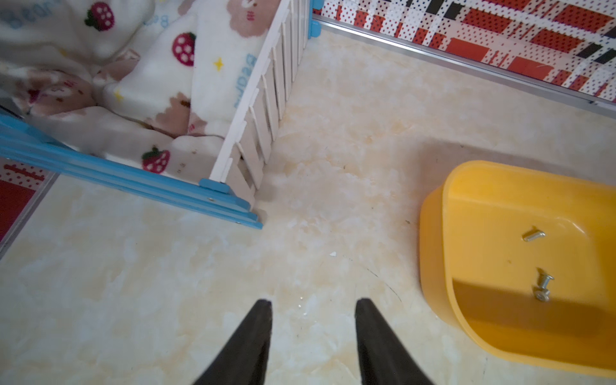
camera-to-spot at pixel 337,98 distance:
31.2 centimeters
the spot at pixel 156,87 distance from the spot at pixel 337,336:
30.6 centimeters
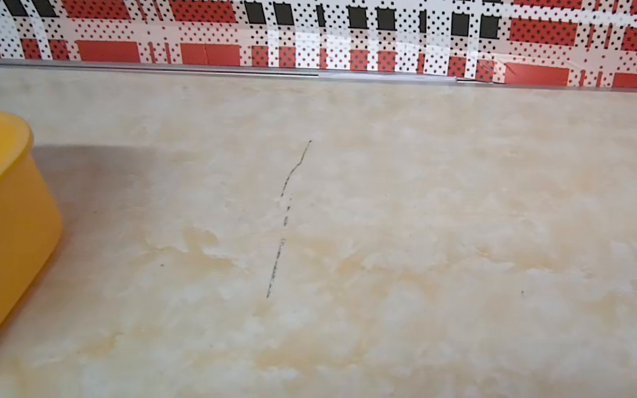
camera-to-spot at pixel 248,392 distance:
22.5 centimeters
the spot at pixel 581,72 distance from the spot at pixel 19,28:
62.6 centimeters
